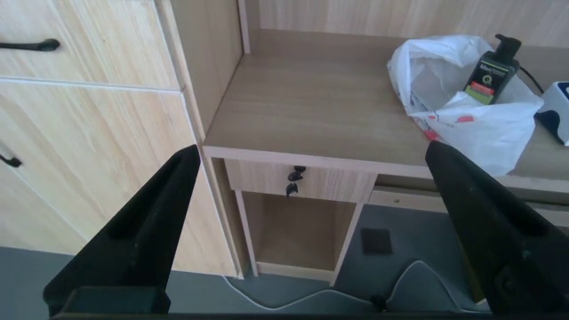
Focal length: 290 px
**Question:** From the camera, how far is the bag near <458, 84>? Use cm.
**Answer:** 64.0

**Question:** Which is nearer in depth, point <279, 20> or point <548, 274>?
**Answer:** point <548, 274>

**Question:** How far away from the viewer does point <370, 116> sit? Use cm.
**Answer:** 57.7

